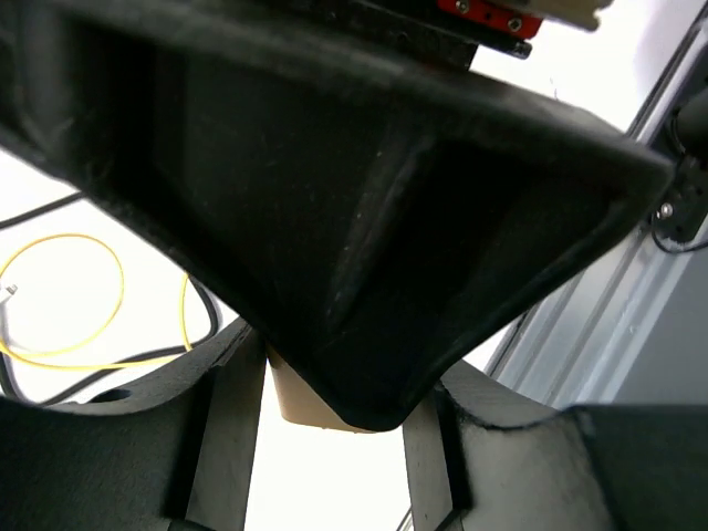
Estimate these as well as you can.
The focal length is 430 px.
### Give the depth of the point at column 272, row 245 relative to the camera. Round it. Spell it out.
Seven centimetres.

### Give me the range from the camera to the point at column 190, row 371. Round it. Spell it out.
Nine centimetres.

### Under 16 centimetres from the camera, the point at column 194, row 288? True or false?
False.

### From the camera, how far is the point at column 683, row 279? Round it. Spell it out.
Thirty-seven centimetres.

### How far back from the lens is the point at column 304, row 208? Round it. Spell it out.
Six centimetres.

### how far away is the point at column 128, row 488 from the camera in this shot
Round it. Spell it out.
Six centimetres.

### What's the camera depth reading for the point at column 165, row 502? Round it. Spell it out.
Seven centimetres.

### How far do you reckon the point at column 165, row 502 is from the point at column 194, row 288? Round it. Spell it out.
Thirty-four centimetres.

